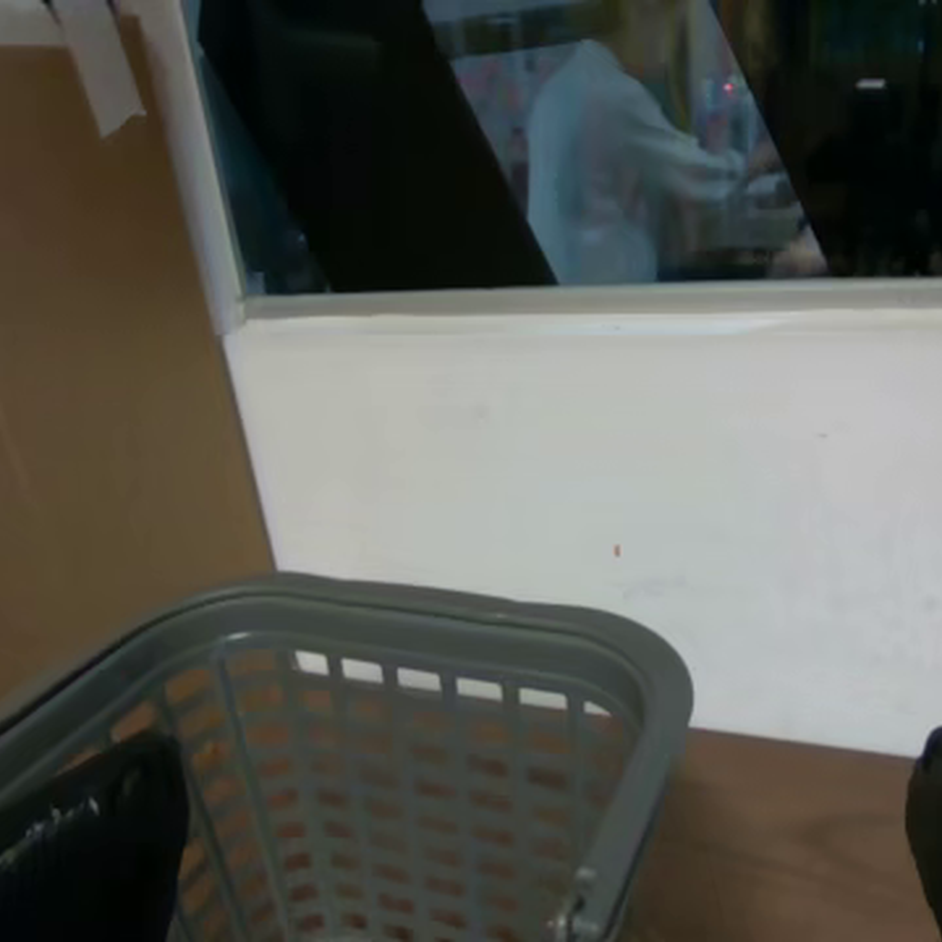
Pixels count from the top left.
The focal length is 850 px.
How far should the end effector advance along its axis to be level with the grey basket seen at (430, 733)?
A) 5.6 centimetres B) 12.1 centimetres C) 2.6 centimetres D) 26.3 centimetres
D
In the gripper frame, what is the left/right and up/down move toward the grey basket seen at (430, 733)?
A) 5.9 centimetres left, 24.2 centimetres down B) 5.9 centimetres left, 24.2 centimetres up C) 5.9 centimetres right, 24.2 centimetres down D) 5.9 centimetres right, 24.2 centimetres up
A
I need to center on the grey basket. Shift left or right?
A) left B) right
A
